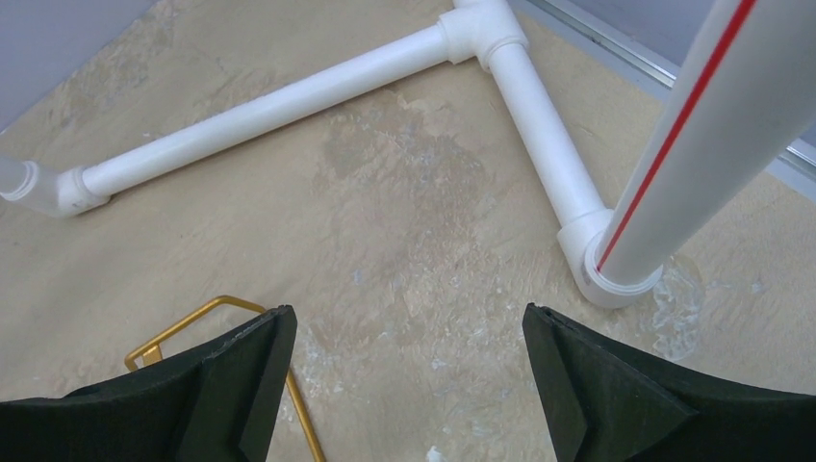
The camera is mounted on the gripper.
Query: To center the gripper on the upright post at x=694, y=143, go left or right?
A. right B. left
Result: A
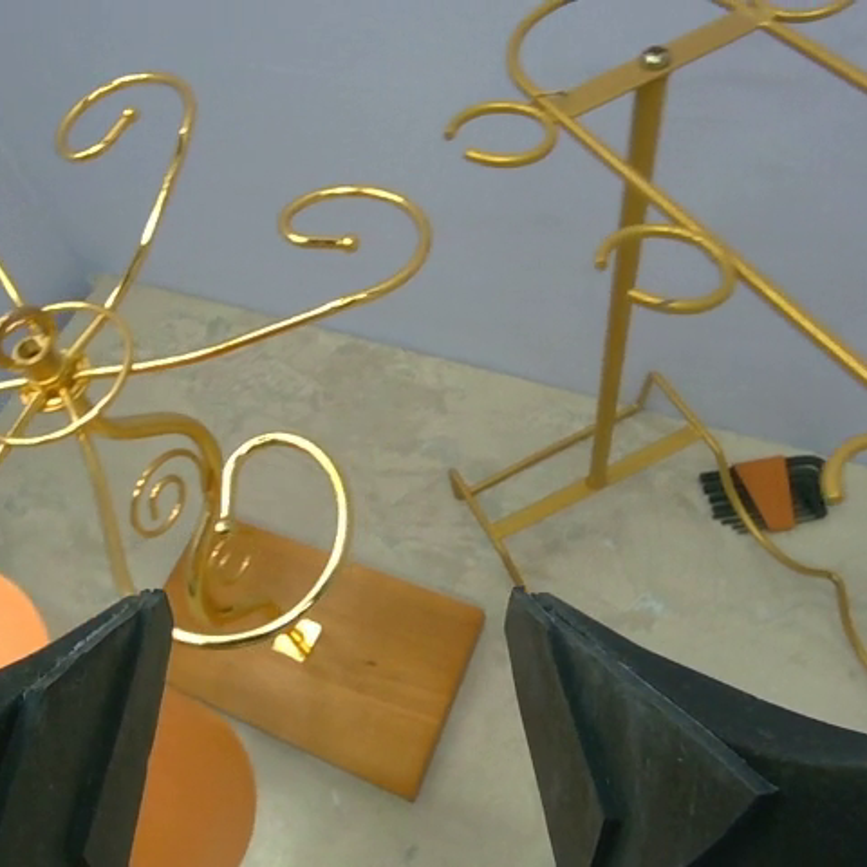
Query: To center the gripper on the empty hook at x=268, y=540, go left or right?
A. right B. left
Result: B
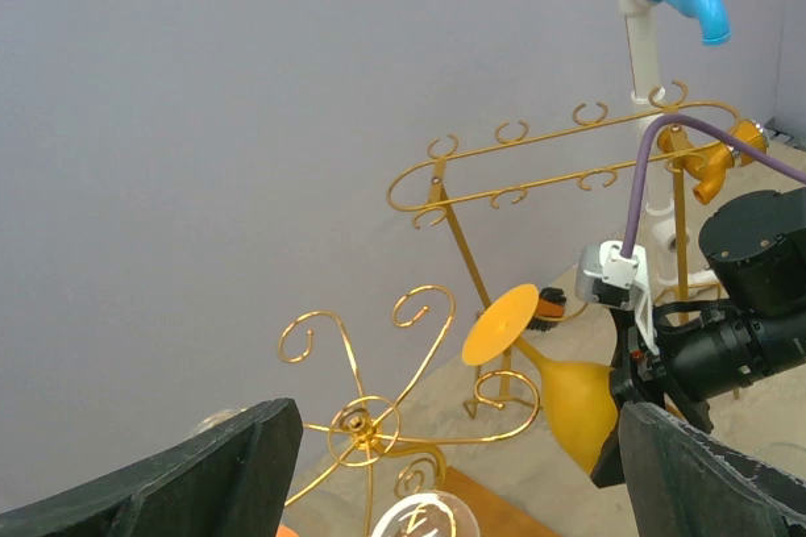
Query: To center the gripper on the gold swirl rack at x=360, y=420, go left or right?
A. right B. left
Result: B
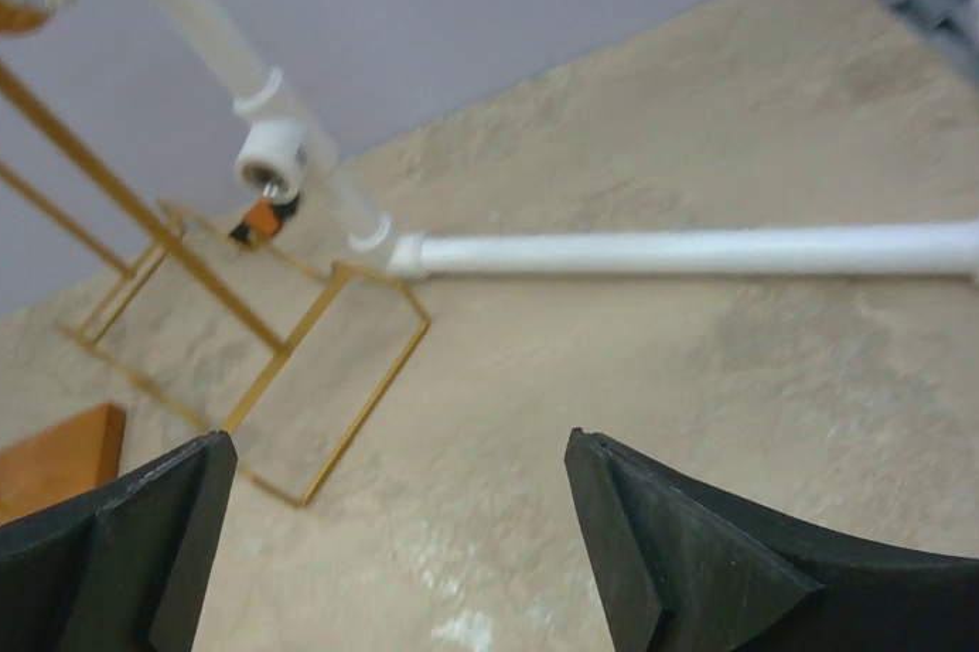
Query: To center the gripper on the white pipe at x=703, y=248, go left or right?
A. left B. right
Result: B
